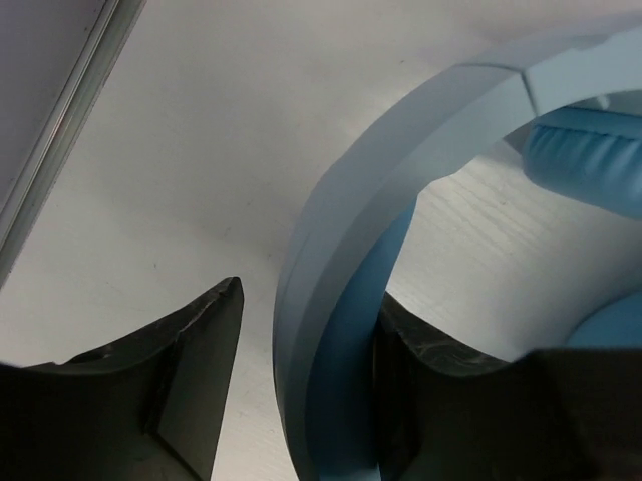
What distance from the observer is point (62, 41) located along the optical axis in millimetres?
152

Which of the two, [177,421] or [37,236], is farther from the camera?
[37,236]

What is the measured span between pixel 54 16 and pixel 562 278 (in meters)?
0.23

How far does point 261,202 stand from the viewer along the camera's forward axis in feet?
0.55

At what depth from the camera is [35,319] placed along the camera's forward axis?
0.609 feet

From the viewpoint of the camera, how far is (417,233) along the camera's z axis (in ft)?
0.56

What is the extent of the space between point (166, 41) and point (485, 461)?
16.3 centimetres

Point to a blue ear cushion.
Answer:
(587, 161)

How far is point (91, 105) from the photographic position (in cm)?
15.7

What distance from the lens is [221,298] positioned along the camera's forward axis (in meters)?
0.12

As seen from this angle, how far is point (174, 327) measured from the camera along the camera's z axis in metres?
0.10

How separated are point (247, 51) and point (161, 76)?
0.115 ft

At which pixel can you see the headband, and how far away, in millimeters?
(341, 261), 84 millimeters

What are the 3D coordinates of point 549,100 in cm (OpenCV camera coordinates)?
(4.2, -2.6, 7.0)

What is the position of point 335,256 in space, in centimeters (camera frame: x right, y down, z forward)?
(0.5, 0.2, 8.3)

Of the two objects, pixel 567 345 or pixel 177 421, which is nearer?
pixel 177 421

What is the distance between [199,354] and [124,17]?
0.430ft

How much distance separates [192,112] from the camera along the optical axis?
0.15 m
